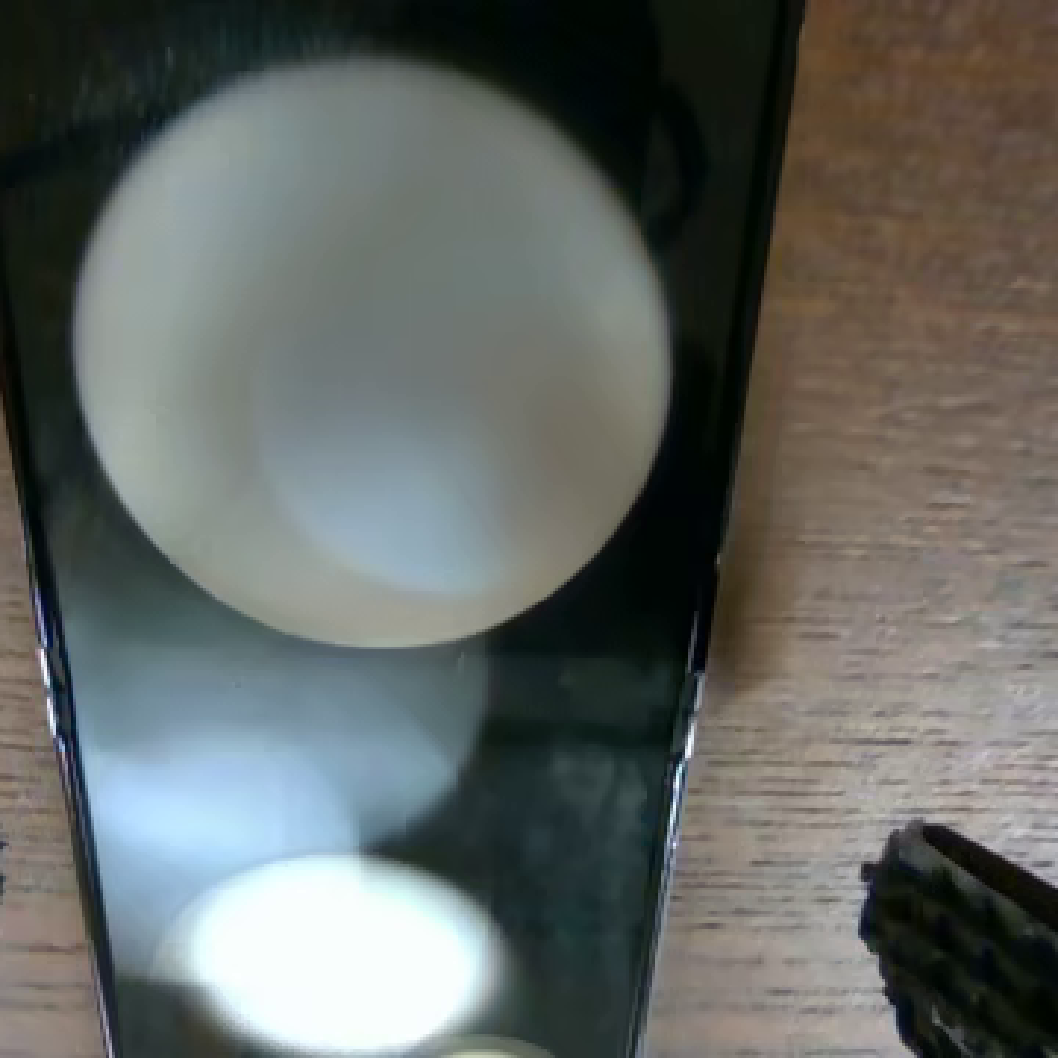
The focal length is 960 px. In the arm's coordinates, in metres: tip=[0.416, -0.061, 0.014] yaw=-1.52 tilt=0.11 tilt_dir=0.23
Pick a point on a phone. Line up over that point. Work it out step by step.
Phone: pixel (442, 777)
Going straight down, the gripper lands at: (449, 763)
Offset right in the image: about -0.001 m
Offset up in the image: about -0.002 m
Image right, in the arm's axes = (cos(yaw), sin(yaw)) = (cos(-1.52), sin(-1.52)) = (0.051, -0.999)
Image up, in the arm's axes = (-sin(yaw), cos(yaw)) = (0.999, 0.051)
Move = offset right * image right + offset up * image up = -0.001 * (0.051, -0.999) + (-0.002) * (0.999, 0.051) = (-0.002, 0.001) m
New position = tip + move = (0.416, -0.061) + (-0.002, 0.001) = (0.414, -0.060) m
Distance to move = sqrt((-0.002)^2 + 0.001^2) = 0.002 m
Already lined up (within 0.02 m)? 0.002 < 0.02, so yes
